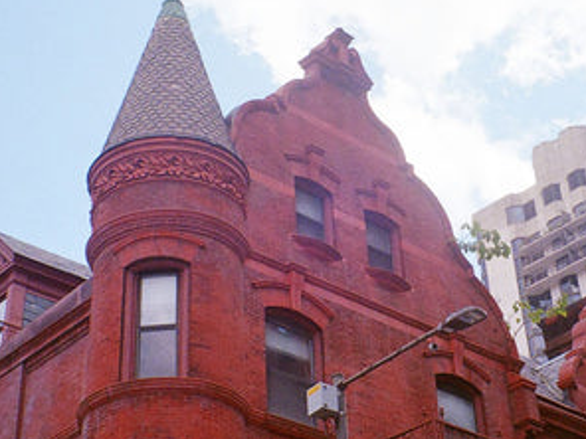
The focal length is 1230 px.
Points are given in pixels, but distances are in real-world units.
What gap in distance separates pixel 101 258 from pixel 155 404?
3.69m

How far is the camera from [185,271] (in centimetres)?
2328

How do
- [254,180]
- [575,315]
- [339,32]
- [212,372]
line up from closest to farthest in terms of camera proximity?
[212,372] < [254,180] < [339,32] < [575,315]

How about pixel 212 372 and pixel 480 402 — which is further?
pixel 480 402

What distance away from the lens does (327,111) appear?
29.2 meters

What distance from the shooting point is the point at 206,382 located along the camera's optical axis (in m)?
21.6

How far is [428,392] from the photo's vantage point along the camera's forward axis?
2633 cm

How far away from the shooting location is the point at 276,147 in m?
27.1

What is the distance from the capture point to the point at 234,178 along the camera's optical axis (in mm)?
24711

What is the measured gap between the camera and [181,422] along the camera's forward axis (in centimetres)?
2117

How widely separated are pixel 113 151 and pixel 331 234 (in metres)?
5.35

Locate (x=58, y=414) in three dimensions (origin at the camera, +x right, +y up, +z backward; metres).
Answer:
(-4.56, -3.80, -24.26)

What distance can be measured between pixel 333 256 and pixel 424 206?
14.8ft

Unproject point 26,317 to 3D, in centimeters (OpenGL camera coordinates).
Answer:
(-682, -251, -3194)

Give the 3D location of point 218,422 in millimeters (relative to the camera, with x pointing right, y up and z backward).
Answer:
(-1284, -3521, -21484)

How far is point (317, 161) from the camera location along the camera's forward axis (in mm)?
27609

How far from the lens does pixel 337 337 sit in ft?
83.2

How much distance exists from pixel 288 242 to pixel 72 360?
196 inches

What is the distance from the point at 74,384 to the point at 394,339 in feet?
22.7

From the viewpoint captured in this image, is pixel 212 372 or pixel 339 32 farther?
pixel 339 32

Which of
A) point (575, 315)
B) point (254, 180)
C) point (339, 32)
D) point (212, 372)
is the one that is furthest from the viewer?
point (575, 315)

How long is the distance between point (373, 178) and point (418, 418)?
242 inches
